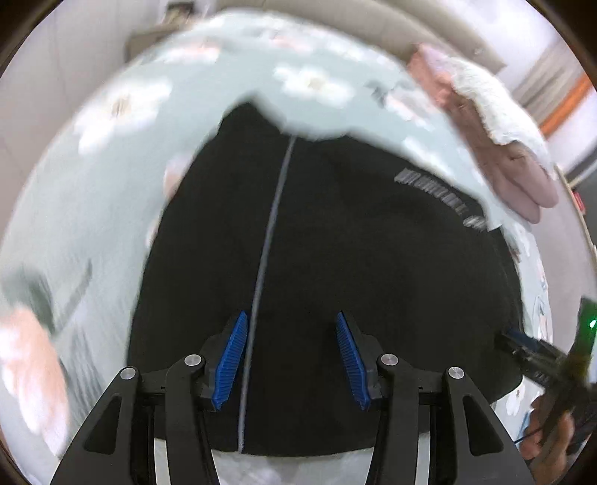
Point (103,236) has a depth from the camera of 17.9 cm.
Comparing how far point (466,119) and point (111,166) are from the camera, the nearer is point (111,166).
Measured in 3D, the distance from point (111,166) to point (349,106) is 45.5 cm.
Of point (209,71) and point (152,199), the more distant from the viewpoint is point (209,71).
Comparing how far point (401,382) and point (349,106) are from the camera, the nearer is point (401,382).
A straight line from point (209,71) to point (401,382) would be 53.9 cm long.
